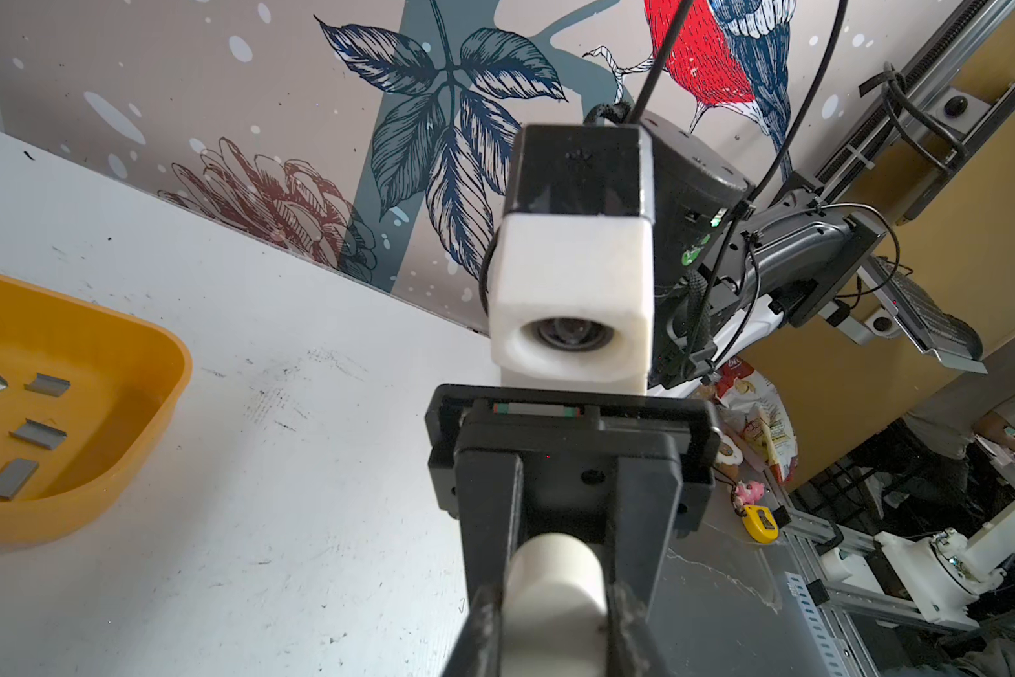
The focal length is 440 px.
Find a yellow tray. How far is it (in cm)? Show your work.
Pixel: (48, 321)
Opposite edges: (62, 295), (62, 535)
Apparent span = 535 - 295 = 240 px
Physical span ~ 17.4 cm
Distance from the camera = focal length * physical span / apparent span = 440 * 17.4 / 240 = 31.9 cm
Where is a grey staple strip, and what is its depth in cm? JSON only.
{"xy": [39, 434], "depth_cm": 32.9}
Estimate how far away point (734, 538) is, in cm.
68.0
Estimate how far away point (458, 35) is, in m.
0.49
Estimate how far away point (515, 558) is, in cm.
9.4
